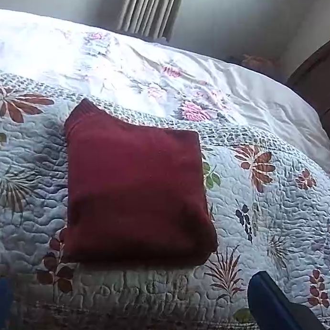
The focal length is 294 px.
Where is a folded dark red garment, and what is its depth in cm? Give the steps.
Position in the image: (137, 194)
Opposite edges: (67, 183), (205, 189)
Size in the image = sqrt((205 - 67)**2 + (189 - 183)**2) = 138 px
Real size ~ 22.3 cm
Distance = focal length * real size / size in the image = 294 * 22.3 / 138 = 47.5 cm
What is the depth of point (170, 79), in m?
1.22
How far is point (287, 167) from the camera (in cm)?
74.9
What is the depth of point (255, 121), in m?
1.13
